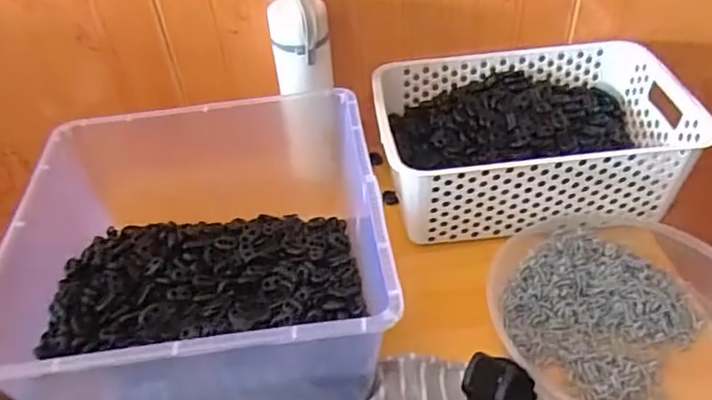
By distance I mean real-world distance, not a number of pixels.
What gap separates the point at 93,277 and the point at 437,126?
395 mm

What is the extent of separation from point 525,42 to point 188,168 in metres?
0.43

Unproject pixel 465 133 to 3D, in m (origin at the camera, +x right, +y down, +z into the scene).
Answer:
(0.119, -0.073, 0.648)

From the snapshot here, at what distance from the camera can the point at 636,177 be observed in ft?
1.87

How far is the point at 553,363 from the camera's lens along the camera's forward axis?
500mm

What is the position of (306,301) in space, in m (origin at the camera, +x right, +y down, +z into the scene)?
(-0.043, 0.088, 0.500)

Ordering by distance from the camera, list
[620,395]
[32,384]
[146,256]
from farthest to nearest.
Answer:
1. [146,256]
2. [620,395]
3. [32,384]

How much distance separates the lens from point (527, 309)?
0.54 m

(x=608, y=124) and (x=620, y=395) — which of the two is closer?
(x=620, y=395)

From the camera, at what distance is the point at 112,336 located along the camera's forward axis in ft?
1.53

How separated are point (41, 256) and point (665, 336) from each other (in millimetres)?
545

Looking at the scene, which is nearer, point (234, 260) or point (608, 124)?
point (234, 260)

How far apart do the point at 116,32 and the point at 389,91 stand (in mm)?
310

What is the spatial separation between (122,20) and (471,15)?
1.250 feet

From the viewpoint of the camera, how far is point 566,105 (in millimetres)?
673

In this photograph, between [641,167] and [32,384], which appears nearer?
[32,384]

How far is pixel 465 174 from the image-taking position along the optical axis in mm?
548

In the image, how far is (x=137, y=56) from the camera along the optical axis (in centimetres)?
65.2

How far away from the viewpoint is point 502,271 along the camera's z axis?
55.0 centimetres

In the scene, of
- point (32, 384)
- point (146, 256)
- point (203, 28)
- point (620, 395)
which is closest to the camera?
point (32, 384)

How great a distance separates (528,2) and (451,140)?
0.18 meters

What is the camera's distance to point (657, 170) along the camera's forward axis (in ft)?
1.84

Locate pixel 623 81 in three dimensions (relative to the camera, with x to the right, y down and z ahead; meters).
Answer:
(0.313, -0.138, 0.701)
